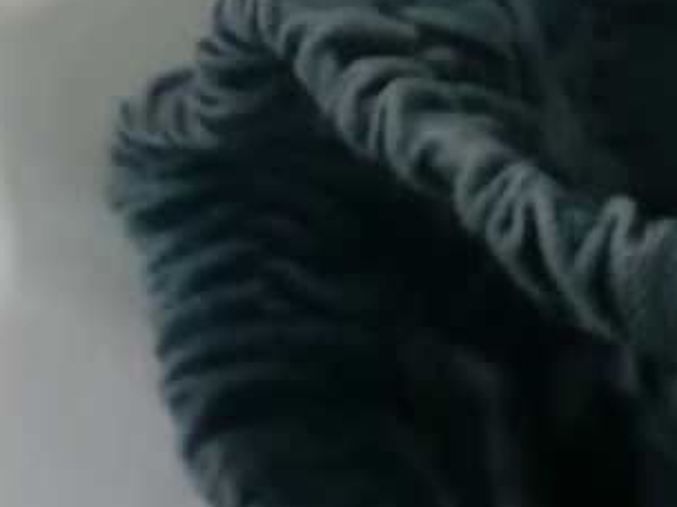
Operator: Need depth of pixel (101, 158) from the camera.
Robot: Somewhere near 21 cm.
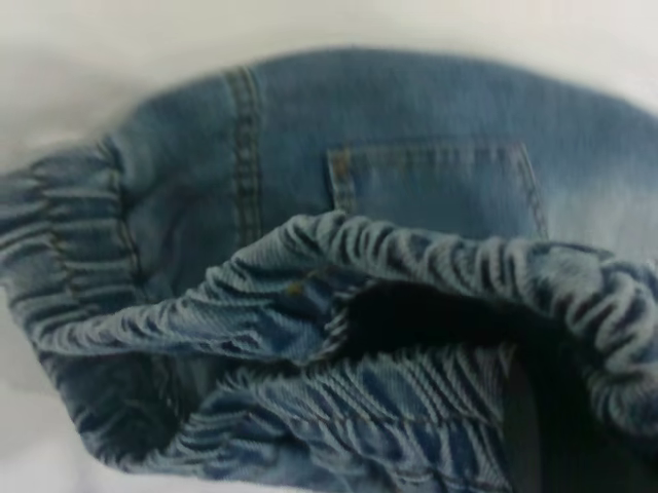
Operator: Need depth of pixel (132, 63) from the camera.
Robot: Somewhere near 23 cm.
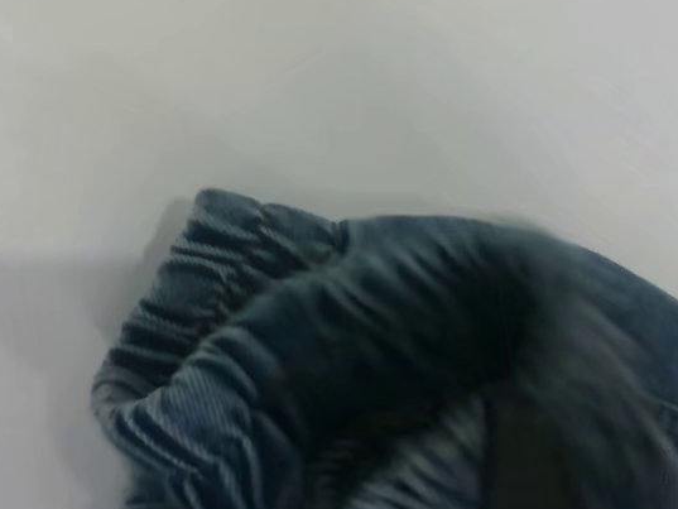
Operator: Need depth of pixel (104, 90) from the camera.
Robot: Somewhere near 23 cm.
